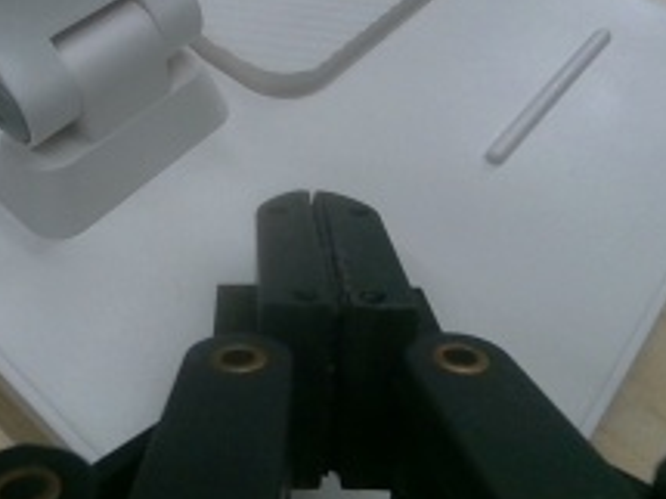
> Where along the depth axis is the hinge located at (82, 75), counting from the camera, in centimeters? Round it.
10 cm.
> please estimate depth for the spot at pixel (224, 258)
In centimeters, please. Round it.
12 cm.
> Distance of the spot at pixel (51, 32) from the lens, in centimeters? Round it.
10 cm.
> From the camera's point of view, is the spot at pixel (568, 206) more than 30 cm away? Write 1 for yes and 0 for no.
0
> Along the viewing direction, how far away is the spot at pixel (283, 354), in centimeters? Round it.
7 cm.
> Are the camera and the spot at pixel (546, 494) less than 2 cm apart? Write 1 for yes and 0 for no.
0
